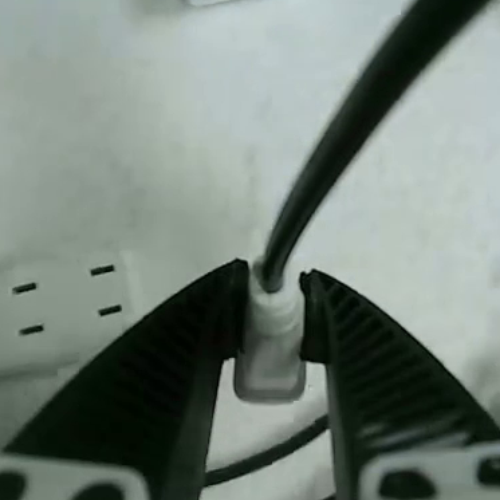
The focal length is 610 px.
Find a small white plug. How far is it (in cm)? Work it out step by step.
Pixel: (271, 369)
Opposite edges: (244, 331), (303, 331)
Size in the image = 303 - 244 = 59 px
True size ~ 1.2 cm
Depth = focal length * true size / size in the image = 610 * 1.2 / 59 = 12.4 cm
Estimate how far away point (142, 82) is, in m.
0.225
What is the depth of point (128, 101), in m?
0.222
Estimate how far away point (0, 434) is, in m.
0.184
